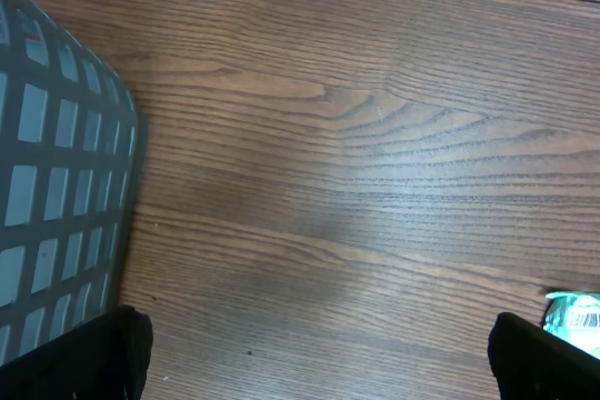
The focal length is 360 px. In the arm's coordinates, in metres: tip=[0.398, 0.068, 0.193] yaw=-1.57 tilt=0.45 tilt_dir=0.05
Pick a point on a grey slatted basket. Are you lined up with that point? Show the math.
Grey slatted basket: pixel (52, 131)
Going straight down, the gripper lands at: (318, 241)
Offset right in the picture ≈ -0.123 m
Offset up in the picture ≈ 0.064 m
Picture right, in the arm's axes = (cos(yaw), sin(yaw)) = (cos(-1.57), sin(-1.57)) = (0.001, -1.000)
Picture up, in the arm's axes = (-sin(yaw), cos(yaw)) = (1.000, 0.001)
Move = offset right * picture right + offset up * picture up = -0.123 * (0.001, -1.000) + 0.064 * (1.000, 0.001) = (0.064, 0.123) m
New position = tip + move = (0.398, 0.068) + (0.064, 0.123) = (0.462, 0.191) m
Distance to move = sqrt(0.064^2 + 0.123^2) = 0.139 m
Lined up (within 0.02 m)? 0.139 >= 0.02, so no
